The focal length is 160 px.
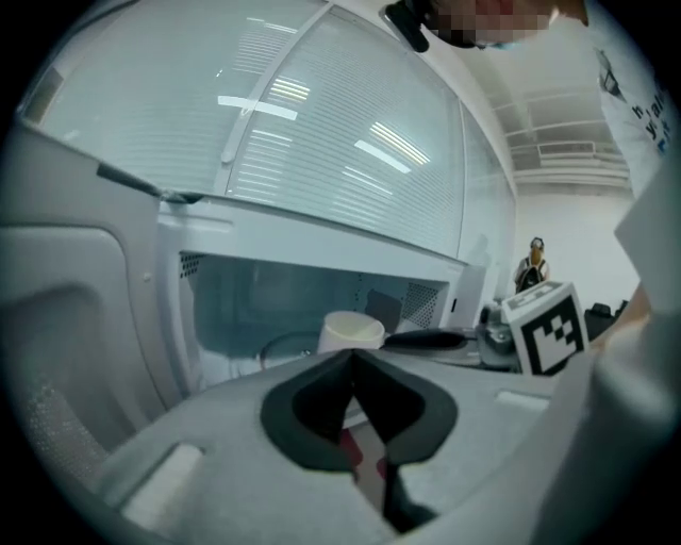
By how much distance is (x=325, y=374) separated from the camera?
3.03 inches

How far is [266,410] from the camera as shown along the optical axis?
45 millimetres

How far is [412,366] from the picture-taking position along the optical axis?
3.00 inches

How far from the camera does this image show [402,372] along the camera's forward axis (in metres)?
0.072

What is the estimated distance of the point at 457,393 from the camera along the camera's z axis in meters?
0.046

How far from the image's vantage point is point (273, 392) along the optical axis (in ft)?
0.187

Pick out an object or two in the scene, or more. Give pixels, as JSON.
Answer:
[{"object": "person", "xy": [534, 261]}]
